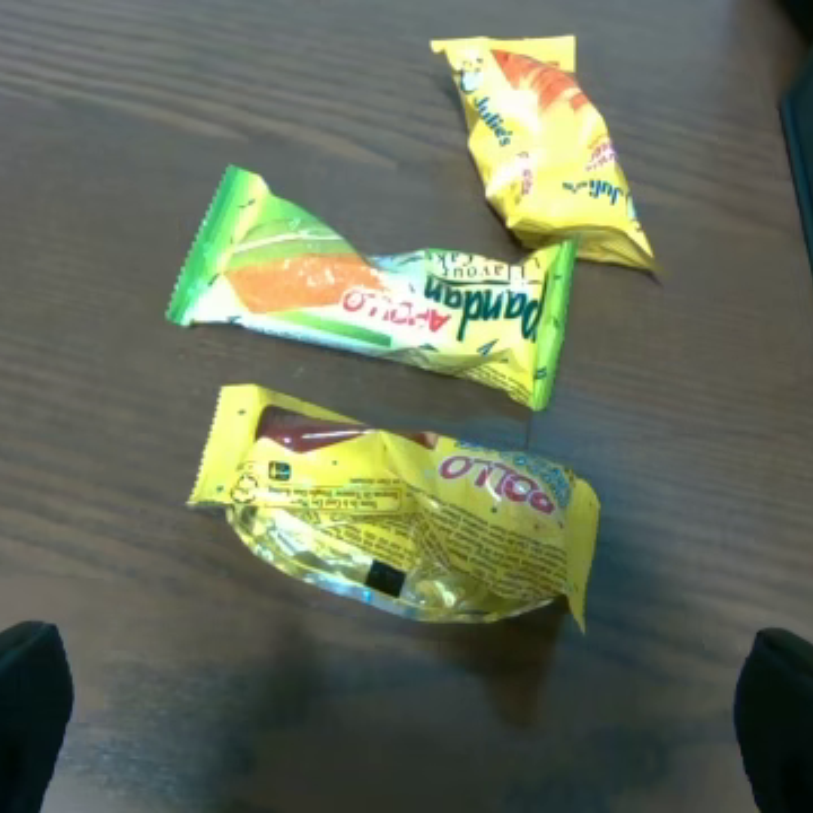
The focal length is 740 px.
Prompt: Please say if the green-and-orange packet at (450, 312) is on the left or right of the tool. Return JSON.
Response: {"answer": "right"}

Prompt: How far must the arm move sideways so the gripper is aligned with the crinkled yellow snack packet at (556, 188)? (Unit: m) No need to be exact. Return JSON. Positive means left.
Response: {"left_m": -0.06}

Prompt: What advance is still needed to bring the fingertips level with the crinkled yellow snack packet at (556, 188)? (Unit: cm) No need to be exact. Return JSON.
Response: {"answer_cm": 19}

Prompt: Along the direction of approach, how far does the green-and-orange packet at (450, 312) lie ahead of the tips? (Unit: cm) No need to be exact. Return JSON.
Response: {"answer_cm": 14}

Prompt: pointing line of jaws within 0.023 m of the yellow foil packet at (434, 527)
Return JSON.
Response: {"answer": false}

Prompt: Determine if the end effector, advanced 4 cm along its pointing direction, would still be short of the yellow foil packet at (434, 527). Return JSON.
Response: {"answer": true}

